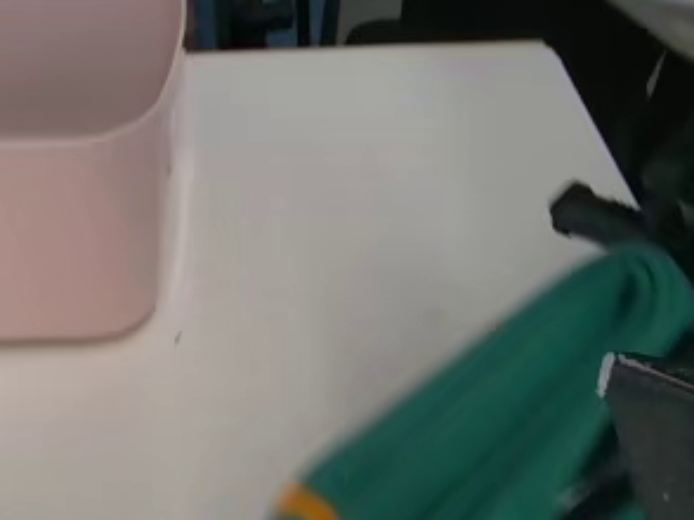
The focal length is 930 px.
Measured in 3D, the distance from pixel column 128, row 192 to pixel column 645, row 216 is 17.6cm.
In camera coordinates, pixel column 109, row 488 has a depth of 31.6cm.
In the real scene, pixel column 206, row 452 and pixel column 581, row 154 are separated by 26.3cm, point to point.
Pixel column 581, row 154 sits 49.2cm from the camera.
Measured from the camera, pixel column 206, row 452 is 33.0cm away.
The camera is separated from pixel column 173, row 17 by 40.3cm.
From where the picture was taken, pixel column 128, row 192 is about 32.7cm away.
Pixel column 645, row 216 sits 23.3cm from the camera.
